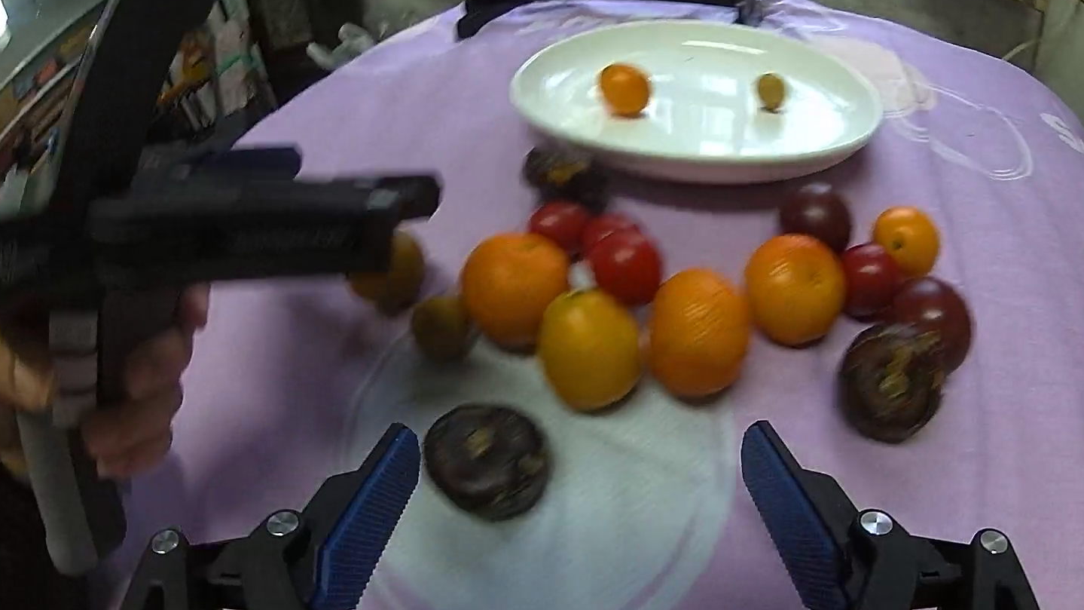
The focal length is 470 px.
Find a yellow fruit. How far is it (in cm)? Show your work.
Position in the image: (589, 356)
Opposite edges: (585, 290), (592, 410)
Span in the image = √((592 − 585)² + (410 − 290)²) = 120 px
Actual span ≈ 4.1 cm
Depth = focal length × actual span / span in the image = 470 × 4.1 / 120 = 16.1 cm
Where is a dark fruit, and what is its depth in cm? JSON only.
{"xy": [811, 209], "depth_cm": 18.6}
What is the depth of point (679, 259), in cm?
21.4
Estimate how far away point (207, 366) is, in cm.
20.5
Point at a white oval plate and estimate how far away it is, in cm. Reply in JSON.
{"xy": [702, 128], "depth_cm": 28.2}
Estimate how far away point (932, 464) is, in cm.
13.1
